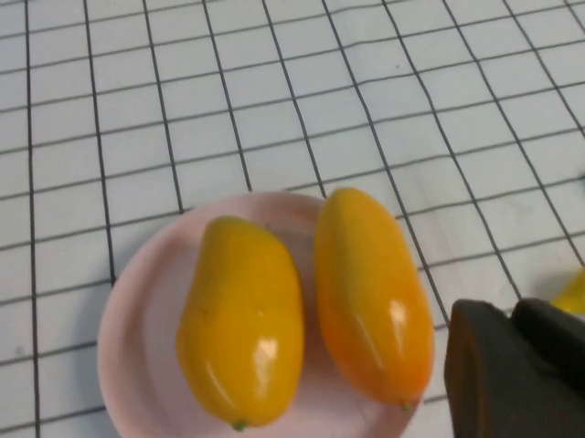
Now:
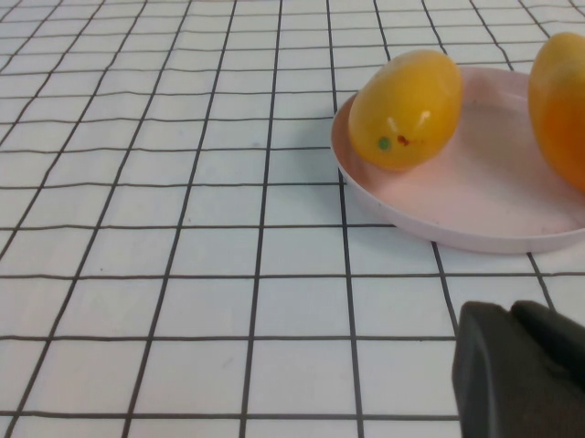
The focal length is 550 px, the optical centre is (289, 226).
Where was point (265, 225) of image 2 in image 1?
out of view
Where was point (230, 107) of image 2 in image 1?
out of view
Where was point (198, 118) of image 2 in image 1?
out of view
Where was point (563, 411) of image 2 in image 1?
on the gripper
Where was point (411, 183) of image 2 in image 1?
hidden
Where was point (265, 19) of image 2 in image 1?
[8, 83]
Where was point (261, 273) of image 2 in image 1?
out of view
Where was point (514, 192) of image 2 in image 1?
[305, 388]
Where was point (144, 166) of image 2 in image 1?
out of view
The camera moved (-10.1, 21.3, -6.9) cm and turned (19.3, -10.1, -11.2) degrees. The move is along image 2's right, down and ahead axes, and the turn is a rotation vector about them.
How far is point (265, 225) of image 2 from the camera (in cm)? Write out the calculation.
Match in image 1: out of view, so can't triangulate
Depth by eye ≈ 32.1 cm
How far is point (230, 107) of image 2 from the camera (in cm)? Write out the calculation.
Match in image 1: out of view, so can't triangulate
Depth by eye ≈ 42.3 cm
